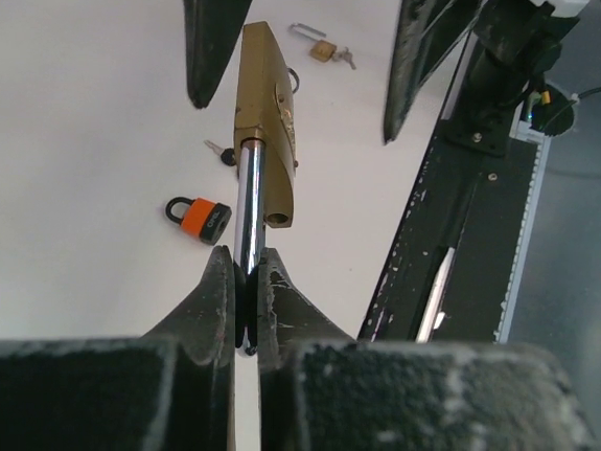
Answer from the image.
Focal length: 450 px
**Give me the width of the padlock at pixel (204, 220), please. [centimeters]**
Approx. 4.2 centimeters

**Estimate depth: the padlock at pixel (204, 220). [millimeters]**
Approx. 489 millimeters

